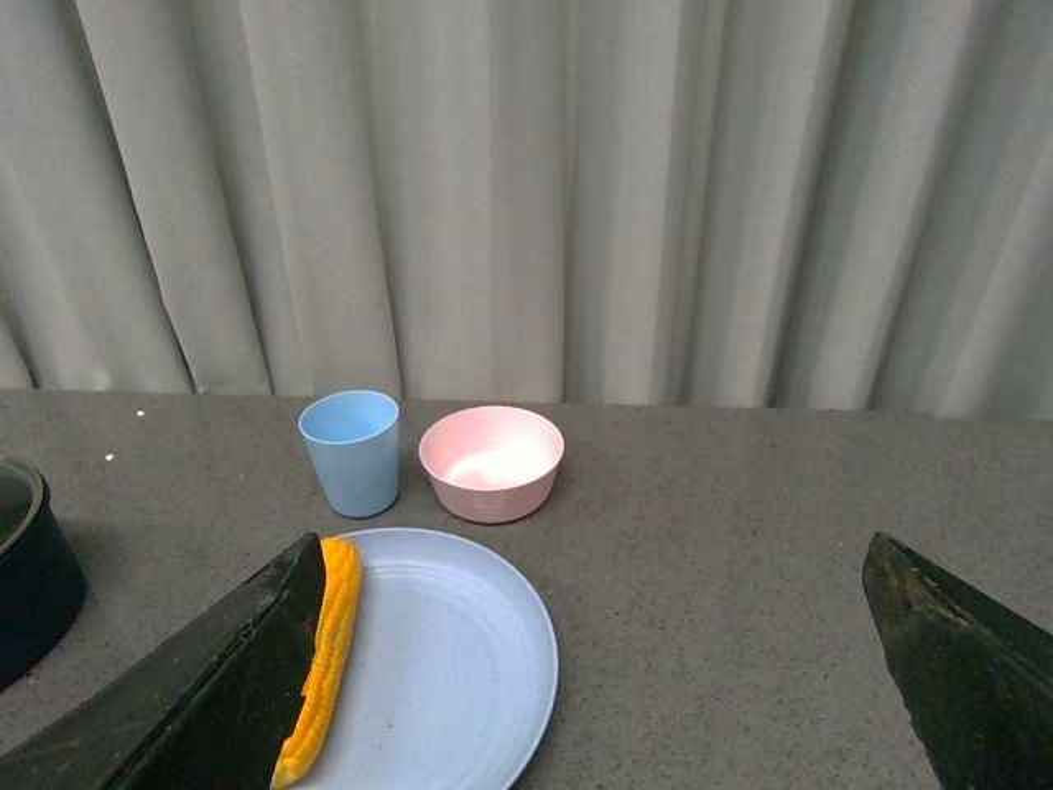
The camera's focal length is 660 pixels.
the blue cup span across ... 6.5 cm
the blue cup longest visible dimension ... 10.2 cm
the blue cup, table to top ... 8.2 cm
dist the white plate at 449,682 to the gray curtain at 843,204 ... 52.9 cm
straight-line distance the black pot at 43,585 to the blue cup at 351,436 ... 22.8 cm
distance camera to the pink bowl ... 58.6 cm
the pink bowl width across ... 11.1 cm
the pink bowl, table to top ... 4.3 cm
